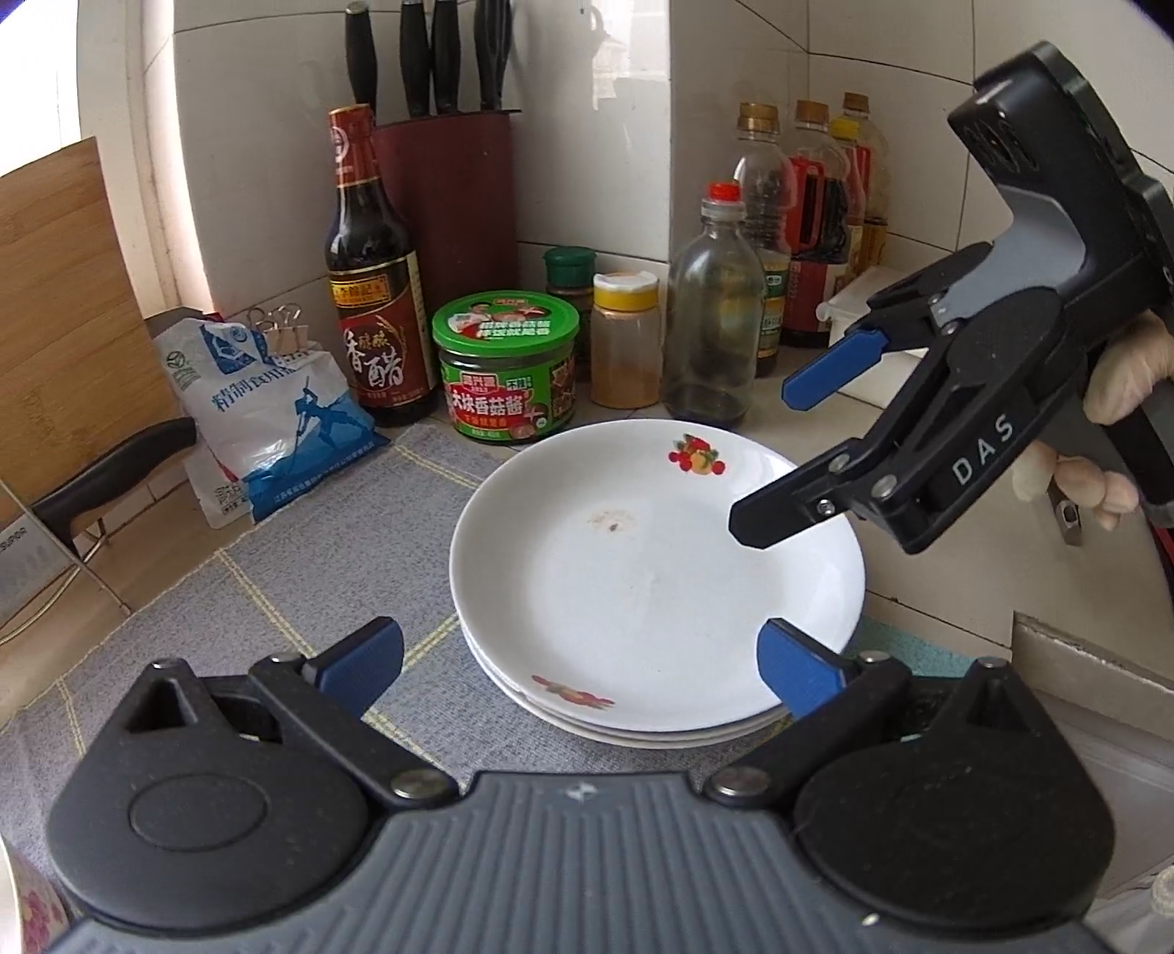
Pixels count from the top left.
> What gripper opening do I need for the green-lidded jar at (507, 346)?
Approximately 92 mm
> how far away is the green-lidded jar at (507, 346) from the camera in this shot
Approximately 331 mm
